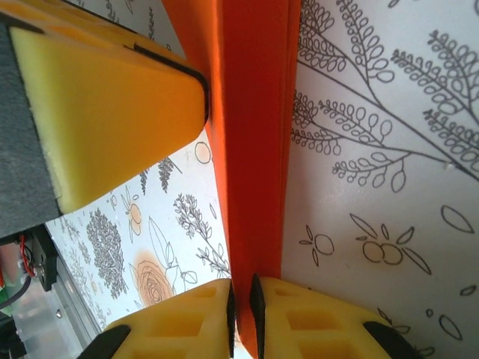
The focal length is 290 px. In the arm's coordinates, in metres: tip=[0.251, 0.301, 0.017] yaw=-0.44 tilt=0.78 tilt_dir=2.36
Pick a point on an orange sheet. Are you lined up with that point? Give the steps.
Orange sheet: pixel (242, 43)
Spot straight below the gripper: (245, 290)
Offset right in the image ≈ 0.009 m
Offset up in the image ≈ 0.070 m
Image right, in the arm's axes = (cos(yaw), sin(yaw)) = (cos(-0.44), sin(-0.44)) = (0.905, -0.426)
Image up, in the arm's axes = (-sin(yaw), cos(yaw)) = (0.426, 0.905)
Move = offset right × image right + offset up × image up = 0.009 × (0.905, -0.426) + 0.070 × (0.426, 0.905) = (0.038, 0.060) m
New position = tip + move = (0.251, 0.301) + (0.038, 0.060) = (0.289, 0.361) m
Distance to move = √(0.038² + 0.060²) = 0.071 m
Lined up (within 0.02 m)? 0.071 ≥ 0.02, so no
